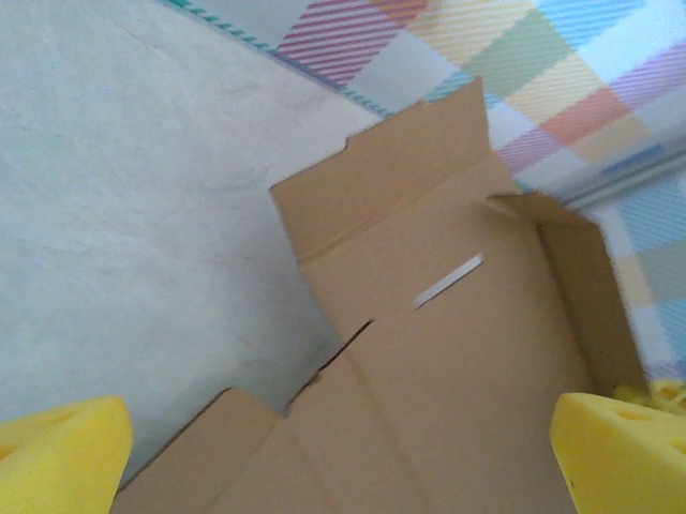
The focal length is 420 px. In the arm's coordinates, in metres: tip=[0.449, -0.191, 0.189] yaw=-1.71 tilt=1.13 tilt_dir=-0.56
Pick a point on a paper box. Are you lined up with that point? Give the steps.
Paper box: at (461, 354)
Spot straight below the gripper: (118, 459)
Offset right in the image ≈ 0.171 m
Offset up in the image ≈ 0.063 m
Image right, in the arm's axes = (cos(yaw), sin(yaw)) = (cos(-1.71), sin(-1.71)) = (-0.139, -0.990)
Image up, in the arm's axes = (-sin(yaw), cos(yaw)) = (0.990, -0.139)
Move = offset right × image right + offset up × image up = 0.171 × (-0.139, -0.990) + 0.063 × (0.990, -0.139) = (0.039, -0.178) m
Target = tip + move = (0.449, -0.191) + (0.039, -0.178) = (0.488, -0.369) m
Distance to move = √(0.039² + (-0.178)²) = 0.182 m
Lined up (within 0.02 m)? 0.182 ≥ 0.02, so no
